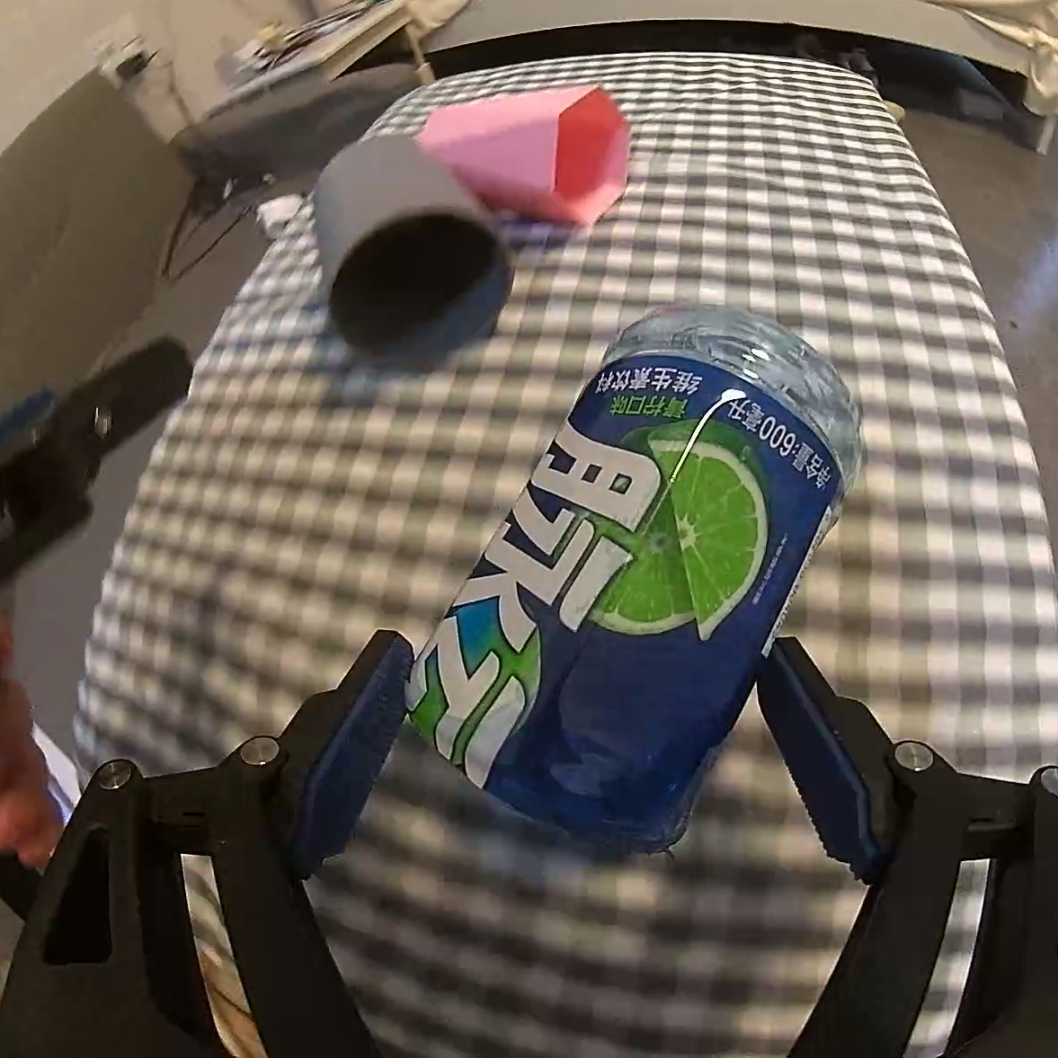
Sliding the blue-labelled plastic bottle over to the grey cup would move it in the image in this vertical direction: up.
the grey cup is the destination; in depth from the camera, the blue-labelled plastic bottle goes farther
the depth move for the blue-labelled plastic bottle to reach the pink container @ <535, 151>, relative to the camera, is farther
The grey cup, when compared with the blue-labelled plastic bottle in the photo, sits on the left.
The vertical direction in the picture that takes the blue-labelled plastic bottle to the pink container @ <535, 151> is up.
